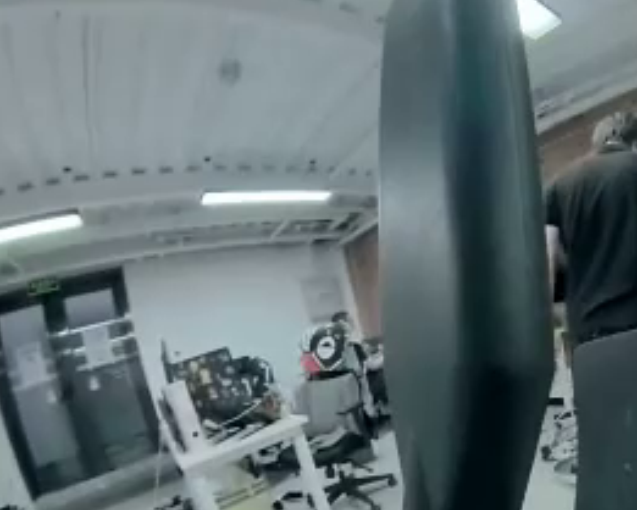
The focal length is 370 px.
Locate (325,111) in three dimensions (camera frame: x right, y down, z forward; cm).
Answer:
(1.8, -125.4, 342.2)

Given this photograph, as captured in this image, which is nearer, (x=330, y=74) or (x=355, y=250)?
(x=330, y=74)

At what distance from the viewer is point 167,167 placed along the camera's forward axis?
385.0 cm

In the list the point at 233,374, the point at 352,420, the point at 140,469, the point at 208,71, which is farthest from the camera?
the point at 140,469

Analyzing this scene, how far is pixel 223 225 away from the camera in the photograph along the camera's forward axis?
5511 millimetres

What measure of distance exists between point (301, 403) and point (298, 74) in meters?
2.401

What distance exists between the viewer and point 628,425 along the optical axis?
435mm

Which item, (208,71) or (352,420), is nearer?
(352,420)

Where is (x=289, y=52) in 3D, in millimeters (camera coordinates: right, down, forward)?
(-260, -1376, 2656)

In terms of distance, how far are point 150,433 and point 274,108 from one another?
427.9 centimetres

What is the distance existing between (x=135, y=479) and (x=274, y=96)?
4.669 m

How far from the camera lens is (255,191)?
3.918 m

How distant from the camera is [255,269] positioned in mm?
5987

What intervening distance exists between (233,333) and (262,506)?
3.366 meters

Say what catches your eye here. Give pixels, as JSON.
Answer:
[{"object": "dark tube-shaped nozzle", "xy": [464, 225]}]

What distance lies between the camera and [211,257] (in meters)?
5.823

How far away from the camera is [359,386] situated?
7.930 feet

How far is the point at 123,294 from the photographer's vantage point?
5321mm
